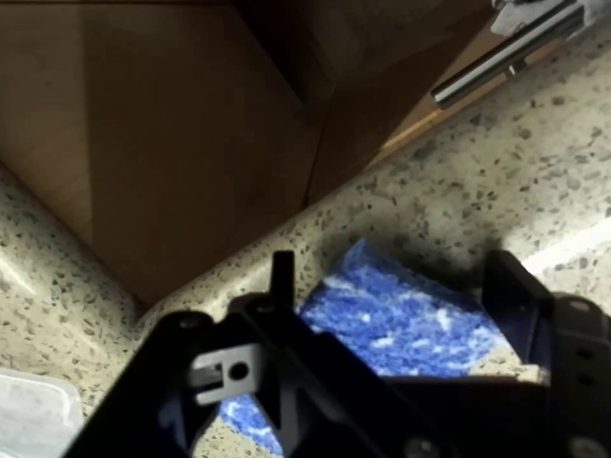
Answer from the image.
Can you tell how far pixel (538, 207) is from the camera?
15.7 centimeters

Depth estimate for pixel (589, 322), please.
11.5 centimeters

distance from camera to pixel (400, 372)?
16.4 centimeters

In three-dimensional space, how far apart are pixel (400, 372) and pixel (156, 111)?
30.8 centimeters

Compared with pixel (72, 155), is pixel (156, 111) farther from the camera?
Yes

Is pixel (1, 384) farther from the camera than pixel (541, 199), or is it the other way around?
Pixel (1, 384)

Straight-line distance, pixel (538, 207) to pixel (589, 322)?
5.2 centimeters

